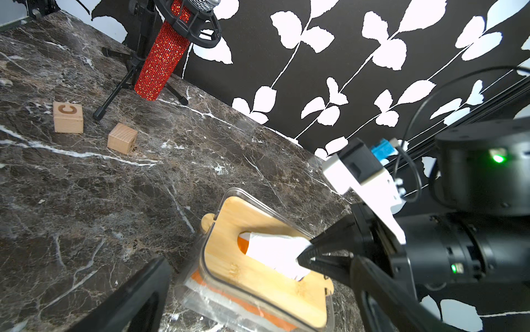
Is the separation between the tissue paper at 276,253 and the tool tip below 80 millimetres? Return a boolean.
False

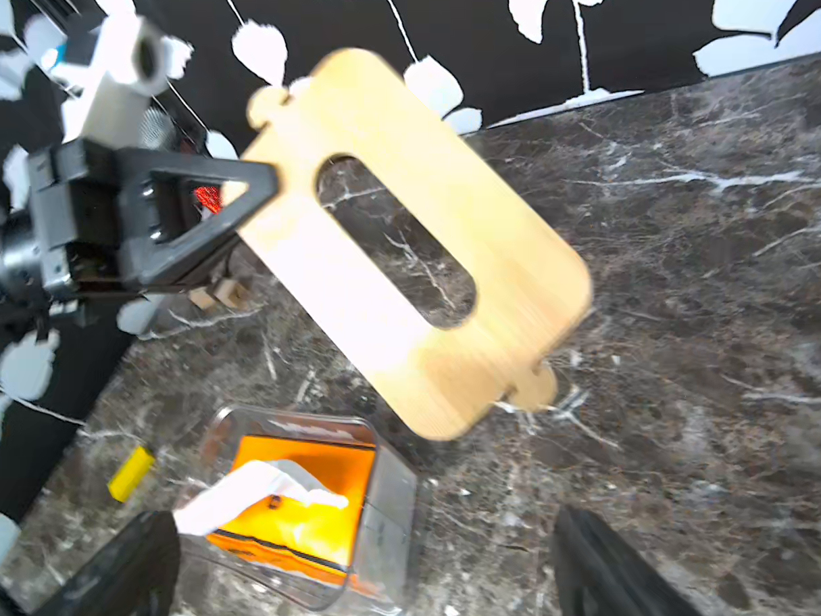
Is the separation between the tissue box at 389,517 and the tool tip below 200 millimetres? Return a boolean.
False

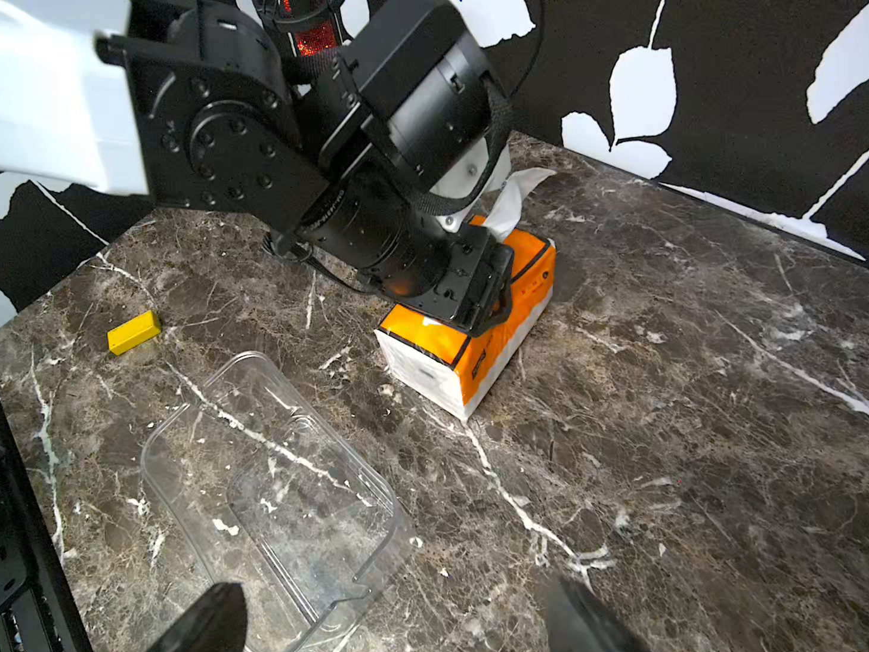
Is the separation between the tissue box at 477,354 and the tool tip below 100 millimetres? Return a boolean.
False

